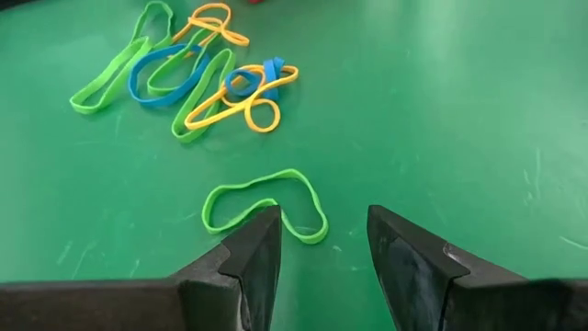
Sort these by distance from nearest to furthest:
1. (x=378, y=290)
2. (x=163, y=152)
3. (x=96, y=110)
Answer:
(x=378, y=290) → (x=163, y=152) → (x=96, y=110)

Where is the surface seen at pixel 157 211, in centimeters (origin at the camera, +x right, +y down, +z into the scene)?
(-7.5, 2.3, 16.0)

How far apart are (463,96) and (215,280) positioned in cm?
17.4

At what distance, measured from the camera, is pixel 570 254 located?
12.1 centimetres

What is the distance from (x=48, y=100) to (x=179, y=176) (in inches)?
5.89

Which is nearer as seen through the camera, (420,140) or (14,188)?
(420,140)

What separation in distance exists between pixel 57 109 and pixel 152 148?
0.10 m

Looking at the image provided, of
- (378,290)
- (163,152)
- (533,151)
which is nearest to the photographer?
(378,290)

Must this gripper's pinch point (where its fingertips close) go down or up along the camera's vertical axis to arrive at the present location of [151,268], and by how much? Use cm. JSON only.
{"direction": "down", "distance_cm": 2.9}

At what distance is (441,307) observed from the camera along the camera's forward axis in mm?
61

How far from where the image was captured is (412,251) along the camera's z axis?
7.2 cm

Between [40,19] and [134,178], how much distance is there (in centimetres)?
26.6

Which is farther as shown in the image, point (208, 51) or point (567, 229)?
point (208, 51)

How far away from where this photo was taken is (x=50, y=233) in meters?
0.16

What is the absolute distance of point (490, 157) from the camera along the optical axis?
14.9 cm

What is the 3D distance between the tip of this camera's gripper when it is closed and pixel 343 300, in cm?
4.0

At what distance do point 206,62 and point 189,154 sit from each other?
0.261 ft

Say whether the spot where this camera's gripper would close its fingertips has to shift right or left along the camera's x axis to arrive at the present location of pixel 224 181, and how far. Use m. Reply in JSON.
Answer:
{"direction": "left", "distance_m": 0.050}

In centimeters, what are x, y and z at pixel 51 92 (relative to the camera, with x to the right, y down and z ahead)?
(-19.4, -6.0, 23.4)

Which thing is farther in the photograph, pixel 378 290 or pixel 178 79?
pixel 178 79

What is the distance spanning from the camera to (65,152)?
0.20 meters

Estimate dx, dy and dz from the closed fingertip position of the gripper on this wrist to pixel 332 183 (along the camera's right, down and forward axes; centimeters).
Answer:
(0.8, -1.1, 4.5)

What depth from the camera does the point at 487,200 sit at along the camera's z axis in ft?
0.45

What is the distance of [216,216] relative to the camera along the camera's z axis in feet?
0.50

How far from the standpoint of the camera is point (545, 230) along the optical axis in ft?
0.42

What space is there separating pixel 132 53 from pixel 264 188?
0.552 feet

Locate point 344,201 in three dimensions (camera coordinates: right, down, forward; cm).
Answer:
(2.4, 1.6, 14.7)
